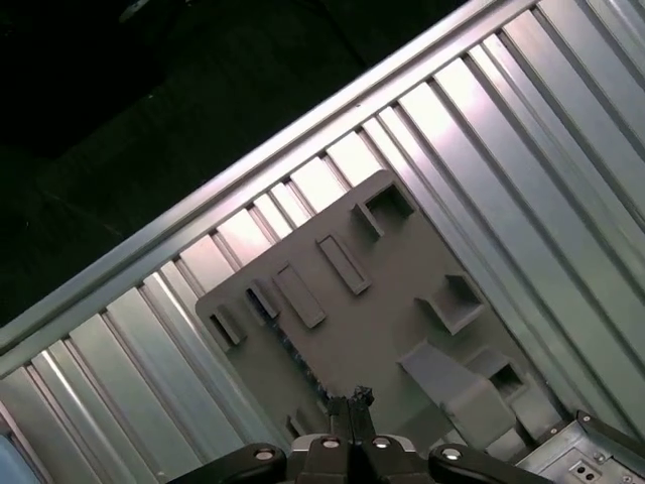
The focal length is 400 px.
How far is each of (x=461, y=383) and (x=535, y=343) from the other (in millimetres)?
172

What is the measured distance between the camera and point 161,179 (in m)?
1.140

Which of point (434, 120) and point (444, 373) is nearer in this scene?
point (444, 373)

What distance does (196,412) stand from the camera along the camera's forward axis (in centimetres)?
34.5

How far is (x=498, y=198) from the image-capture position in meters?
0.357

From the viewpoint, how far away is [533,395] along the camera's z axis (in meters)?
0.349

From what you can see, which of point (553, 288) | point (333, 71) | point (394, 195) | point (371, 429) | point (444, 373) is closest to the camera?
point (371, 429)

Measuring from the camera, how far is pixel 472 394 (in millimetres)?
206

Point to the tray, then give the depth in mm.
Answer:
(403,283), 344 mm

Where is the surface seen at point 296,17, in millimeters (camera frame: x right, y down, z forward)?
(-72, -681, 1174)

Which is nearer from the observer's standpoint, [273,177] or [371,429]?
[371,429]

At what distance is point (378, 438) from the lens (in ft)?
0.393

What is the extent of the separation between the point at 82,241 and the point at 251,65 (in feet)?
2.314

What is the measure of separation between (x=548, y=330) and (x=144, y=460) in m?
0.372

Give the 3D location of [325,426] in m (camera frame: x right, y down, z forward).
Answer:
(0.003, 0.151, 0.336)

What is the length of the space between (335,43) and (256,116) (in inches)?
12.50

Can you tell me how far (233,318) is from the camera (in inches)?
13.43

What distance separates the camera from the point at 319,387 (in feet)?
1.091
